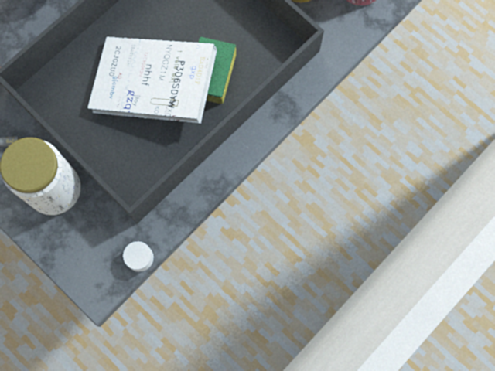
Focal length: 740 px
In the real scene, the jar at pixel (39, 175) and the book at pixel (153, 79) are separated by 24.4 centimeters, point to point.
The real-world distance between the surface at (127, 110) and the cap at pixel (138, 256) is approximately 22.3 centimeters.
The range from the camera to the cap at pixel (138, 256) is 108.0 centimeters.
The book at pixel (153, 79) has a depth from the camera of 112.9 centimeters.
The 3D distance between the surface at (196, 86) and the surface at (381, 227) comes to 85.0 centimeters.
